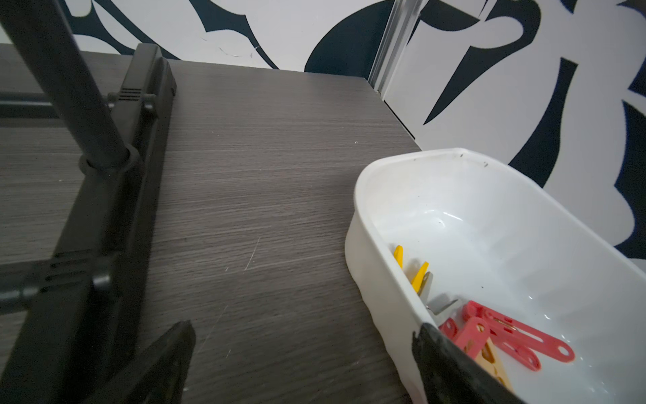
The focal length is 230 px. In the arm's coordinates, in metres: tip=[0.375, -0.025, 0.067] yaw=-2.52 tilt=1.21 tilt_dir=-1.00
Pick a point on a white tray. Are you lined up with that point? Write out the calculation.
White tray: pixel (402, 164)
Where the gripper would land if lowered vertically: (299, 360)
Offset right in the image ≈ 0.070 m
Offset up in the image ≈ 0.115 m
Image right, in the arm's axes = (cos(yaw), sin(yaw)) = (cos(-2.52), sin(-2.52)) = (-0.813, -0.582)
Image up, in the arm's axes = (-sin(yaw), cos(yaw)) = (0.582, -0.813)
Move = offset right × image right + offset up × image up = 0.070 × (-0.813, -0.582) + 0.115 × (0.582, -0.813) = (0.010, -0.134) m
Target = tip + move = (0.375, -0.025) + (0.010, -0.134) = (0.385, -0.159) m
Length of the move = √(0.010² + (-0.134)²) = 0.134 m
Lined up (within 0.02 m)? 0.134 ≥ 0.02, so no
